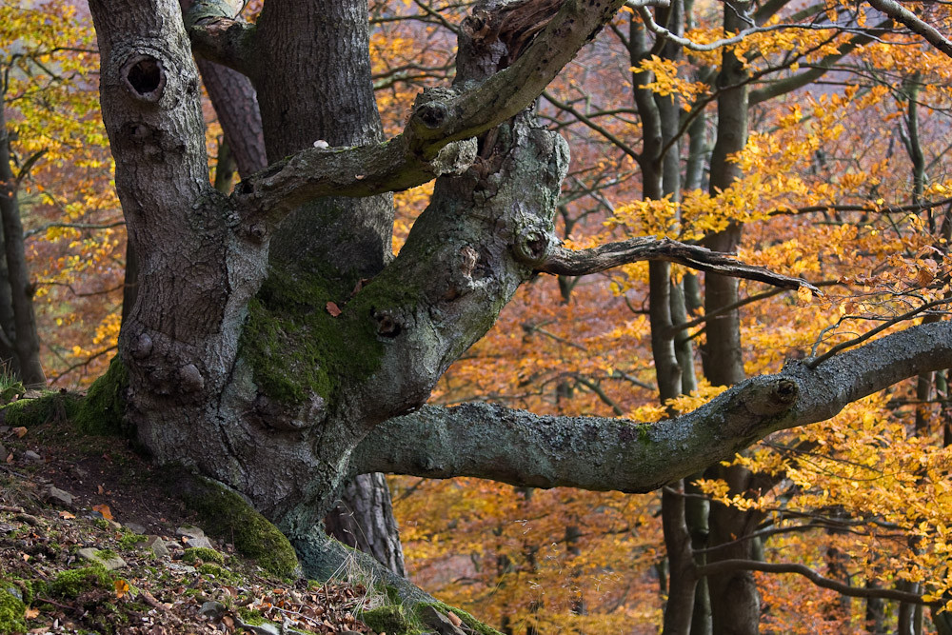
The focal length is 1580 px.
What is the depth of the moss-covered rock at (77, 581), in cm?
527.0
